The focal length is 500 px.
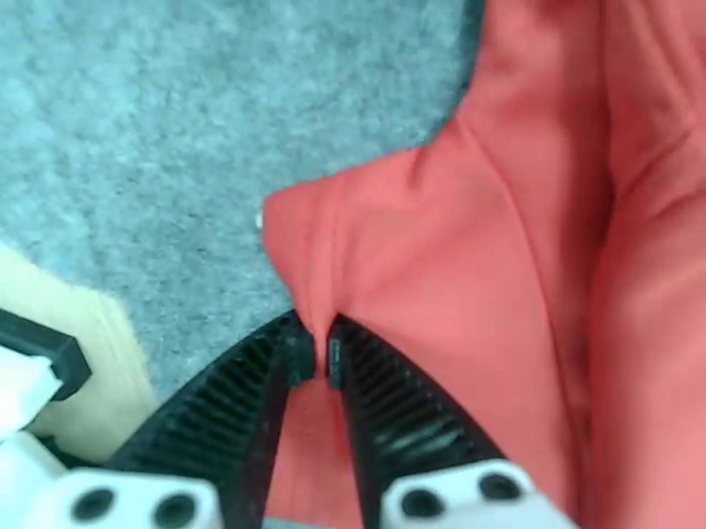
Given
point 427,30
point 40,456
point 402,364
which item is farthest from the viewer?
point 40,456

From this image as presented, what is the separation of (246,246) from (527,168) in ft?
0.197

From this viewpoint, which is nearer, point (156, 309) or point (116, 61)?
point (116, 61)

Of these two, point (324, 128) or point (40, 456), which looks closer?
point (324, 128)

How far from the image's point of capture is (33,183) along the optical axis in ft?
0.354

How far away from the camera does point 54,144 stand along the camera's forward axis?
10.3 cm

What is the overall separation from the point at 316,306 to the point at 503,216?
0.146 feet

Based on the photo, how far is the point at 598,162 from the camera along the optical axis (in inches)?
3.70

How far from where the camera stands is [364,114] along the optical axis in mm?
93

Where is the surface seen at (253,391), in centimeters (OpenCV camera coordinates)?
(-1.9, 2.7, 10.0)

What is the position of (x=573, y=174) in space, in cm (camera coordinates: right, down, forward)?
(4.3, -1.6, 9.6)

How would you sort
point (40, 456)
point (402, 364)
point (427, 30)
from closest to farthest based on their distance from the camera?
point (427, 30) → point (402, 364) → point (40, 456)

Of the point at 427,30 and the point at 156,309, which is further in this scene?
the point at 156,309

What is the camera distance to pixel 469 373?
11.8 cm

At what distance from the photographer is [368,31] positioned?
86 millimetres

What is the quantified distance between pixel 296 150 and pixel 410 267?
0.035 m

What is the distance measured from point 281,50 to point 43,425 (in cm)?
13.5

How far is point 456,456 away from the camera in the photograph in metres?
0.085

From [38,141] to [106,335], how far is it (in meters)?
0.051

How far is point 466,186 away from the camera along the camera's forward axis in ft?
0.328

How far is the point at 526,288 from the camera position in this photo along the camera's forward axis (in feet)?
0.357

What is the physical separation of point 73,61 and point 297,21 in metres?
0.043

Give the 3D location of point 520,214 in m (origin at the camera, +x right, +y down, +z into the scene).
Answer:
(0.035, -0.009, 0.102)
